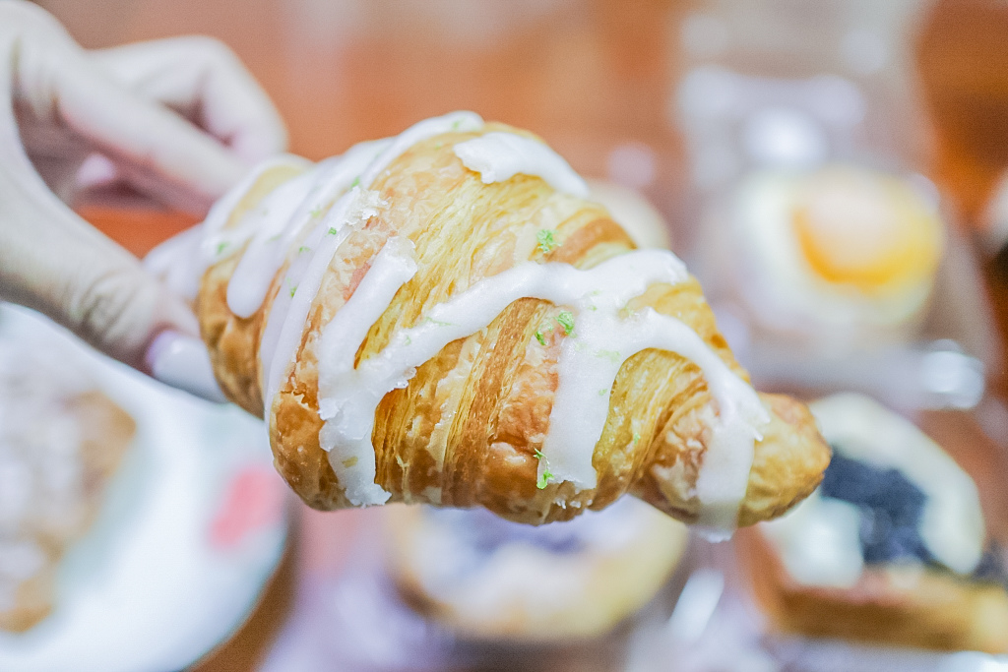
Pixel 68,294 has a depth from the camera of 6.7 inches.
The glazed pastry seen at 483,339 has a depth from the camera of 5.9 inches.
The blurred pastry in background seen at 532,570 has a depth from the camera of 12.3 inches.
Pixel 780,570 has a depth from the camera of 12.6 inches.
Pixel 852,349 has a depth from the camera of 15.3 inches.
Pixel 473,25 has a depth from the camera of 17.6 inches.
